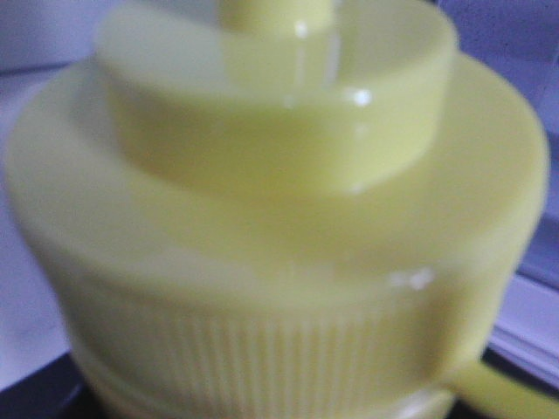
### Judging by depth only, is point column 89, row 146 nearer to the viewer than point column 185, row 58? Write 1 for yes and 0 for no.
0

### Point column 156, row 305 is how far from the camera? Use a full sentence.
The photo places point column 156, row 305 at a depth of 7.7 cm.

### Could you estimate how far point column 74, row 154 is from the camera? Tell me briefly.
The depth of point column 74, row 154 is 21.7 cm.

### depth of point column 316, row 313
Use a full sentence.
Looking through the camera, point column 316, row 313 is about 8.9 cm away.

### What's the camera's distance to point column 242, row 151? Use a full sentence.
Looking through the camera, point column 242, row 151 is about 14.4 cm away.

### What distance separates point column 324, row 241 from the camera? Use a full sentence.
From where the picture was taken, point column 324, row 241 is about 12.8 cm away.

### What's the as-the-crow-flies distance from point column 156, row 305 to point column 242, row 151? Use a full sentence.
Measured point to point, point column 156, row 305 and point column 242, row 151 are 7.6 cm apart.

